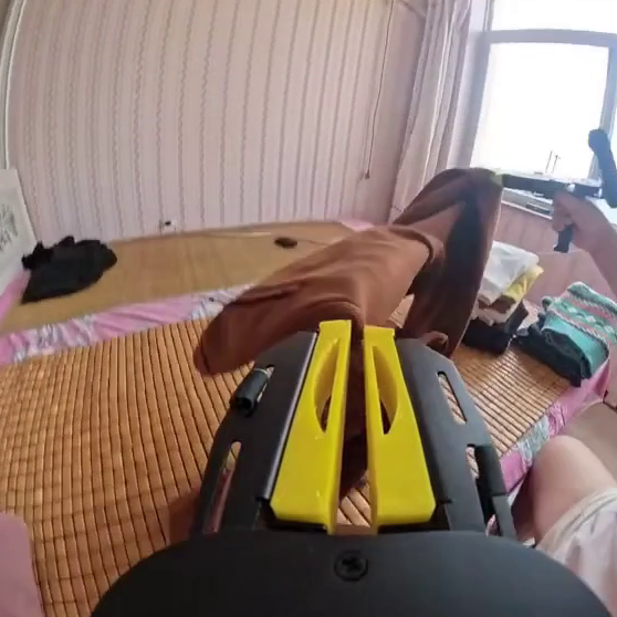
- distance camera to the spot at pixel x=179, y=570: 44 millimeters.
- depth of the spot at pixel x=401, y=571: 41 millimeters.
- camera-to-spot at pixel x=405, y=515 distance: 56 millimeters.
